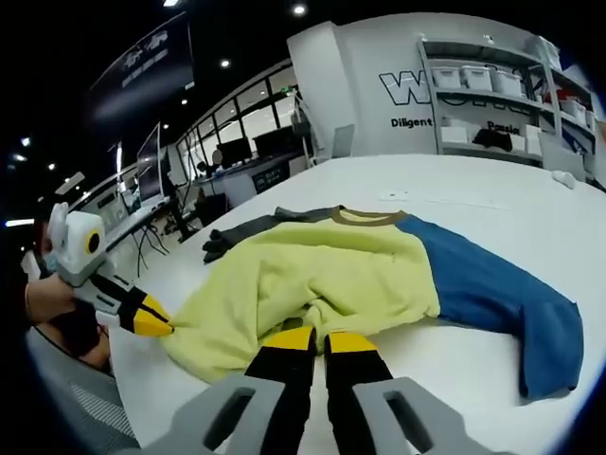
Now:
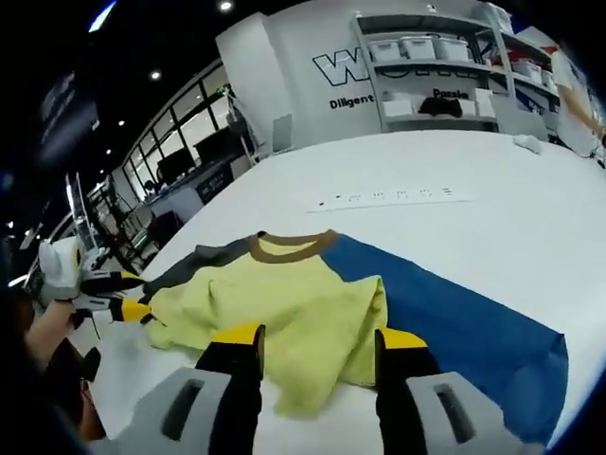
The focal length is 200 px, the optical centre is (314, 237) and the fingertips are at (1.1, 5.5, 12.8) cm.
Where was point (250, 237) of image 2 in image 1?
[330, 208]
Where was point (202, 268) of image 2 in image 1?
[284, 222]
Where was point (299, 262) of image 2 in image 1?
[376, 227]
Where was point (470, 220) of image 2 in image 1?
[507, 221]
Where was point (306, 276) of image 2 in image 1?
[383, 236]
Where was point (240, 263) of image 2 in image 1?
[323, 223]
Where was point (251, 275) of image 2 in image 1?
[334, 231]
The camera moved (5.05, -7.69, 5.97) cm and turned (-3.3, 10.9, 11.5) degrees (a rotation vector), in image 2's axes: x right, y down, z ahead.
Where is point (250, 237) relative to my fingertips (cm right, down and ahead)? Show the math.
Match in image 1: (330, 208)
Lens distortion: small
With the camera's turn undone = (330, 208) rotated by (3.3, -10.9, -11.5) degrees = (285, 197)
Parallax in y = 197 − 237 = -40 px
Pixels from centre = 197 − 237 = -40 px
Depth = (focal length × move down − pixels from centre × move ahead) / parallax = (200 × (-7.69) − (-40) × 5.97) / (-40) = (-1538 − (-238.8)) / (-40) = -1299.2 / (-40) = 32.5 cm
Right of the camera ≈ -10.7 cm
Down from the camera ≈ 0.0 cm
From the fingertips = (right, down, depth) − fingertips = (-10.7, 0.0, 32.5) − (1.1, 5.5, 12.8) = (-11.8, -5.5, 19.7) cm
Would closing now pinch that exact spot? no
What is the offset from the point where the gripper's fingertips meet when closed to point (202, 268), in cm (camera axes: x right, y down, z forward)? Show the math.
Match in image 1: (284, 222)
Lens distortion: too large to triangulate
Depth ≈ 27.4 cm
Right of the camera ≈ -17.4 cm
Down from the camera ≈ 4.9 cm
From the fingertips = (right, down, depth) − fingertips = (-17.4, 4.9, 27.4) − (1.1, 5.5, 12.8) = (-18.5, -0.6, 14.6) cm
Would closing now pinch that exact spot? no
